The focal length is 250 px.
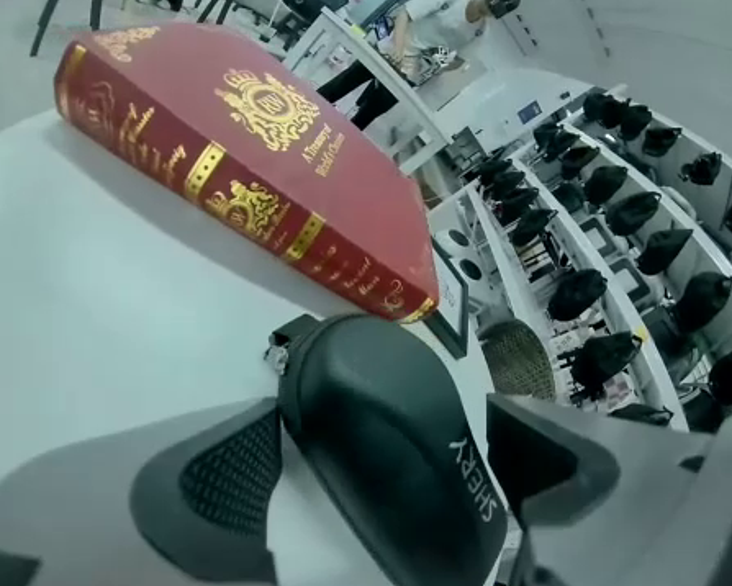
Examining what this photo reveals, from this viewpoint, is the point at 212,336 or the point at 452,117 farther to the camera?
the point at 452,117

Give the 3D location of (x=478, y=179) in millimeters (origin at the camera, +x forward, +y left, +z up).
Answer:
(1510, -778, 792)

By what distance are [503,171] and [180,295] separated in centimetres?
175.4

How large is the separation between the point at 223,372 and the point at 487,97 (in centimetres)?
498.3

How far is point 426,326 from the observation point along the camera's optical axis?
0.810ft

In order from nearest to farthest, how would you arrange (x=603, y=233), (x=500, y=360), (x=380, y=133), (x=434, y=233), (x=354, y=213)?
(x=354, y=213) → (x=500, y=360) → (x=603, y=233) → (x=434, y=233) → (x=380, y=133)

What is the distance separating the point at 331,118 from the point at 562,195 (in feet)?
5.32

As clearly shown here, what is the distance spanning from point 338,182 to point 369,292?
0.252 ft

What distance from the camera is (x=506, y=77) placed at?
2892mm

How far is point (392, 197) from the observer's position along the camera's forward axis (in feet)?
0.68

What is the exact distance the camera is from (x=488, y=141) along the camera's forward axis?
384.5 centimetres

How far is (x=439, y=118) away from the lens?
3460 millimetres

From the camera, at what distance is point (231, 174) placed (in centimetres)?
10.5

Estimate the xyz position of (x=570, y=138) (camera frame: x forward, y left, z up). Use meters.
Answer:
(1.014, -1.188, 0.905)

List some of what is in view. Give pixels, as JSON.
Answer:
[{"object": "black oval hard-shell glasses case", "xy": [370, 411]}]

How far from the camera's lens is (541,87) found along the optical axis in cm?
295.7

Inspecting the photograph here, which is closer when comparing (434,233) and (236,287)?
(236,287)

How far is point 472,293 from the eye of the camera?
4.874 feet
